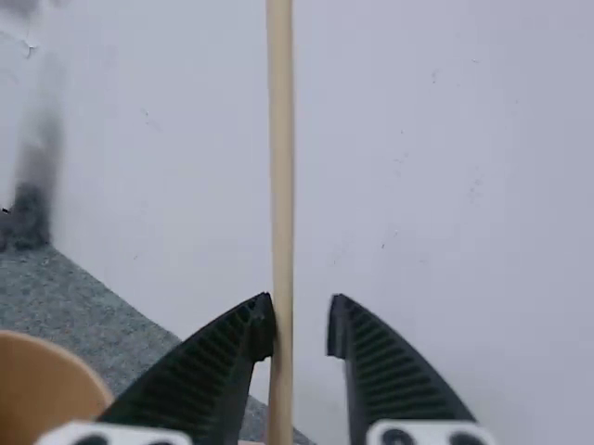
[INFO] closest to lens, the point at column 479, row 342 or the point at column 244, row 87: point at column 479, row 342
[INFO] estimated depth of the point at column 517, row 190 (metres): 0.264
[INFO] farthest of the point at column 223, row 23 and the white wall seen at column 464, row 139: point at column 223, row 23
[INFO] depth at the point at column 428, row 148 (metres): 0.284
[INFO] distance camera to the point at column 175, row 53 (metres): 0.372
